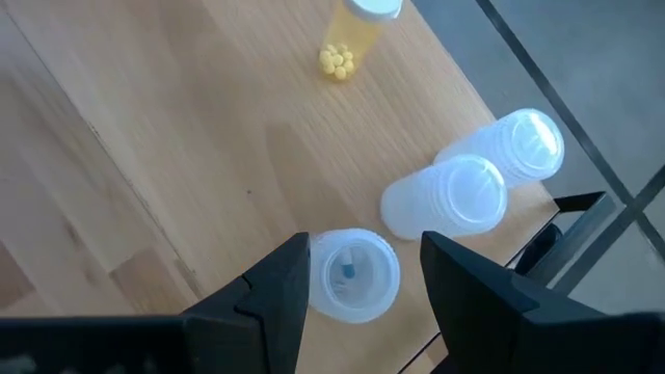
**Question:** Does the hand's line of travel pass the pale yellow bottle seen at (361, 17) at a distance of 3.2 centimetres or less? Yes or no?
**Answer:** no

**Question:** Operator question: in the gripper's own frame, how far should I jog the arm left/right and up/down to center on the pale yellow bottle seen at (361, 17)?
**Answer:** left 0.2 centimetres / up 7.2 centimetres

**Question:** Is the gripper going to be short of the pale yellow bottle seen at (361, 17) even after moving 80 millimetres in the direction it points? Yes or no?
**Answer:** no

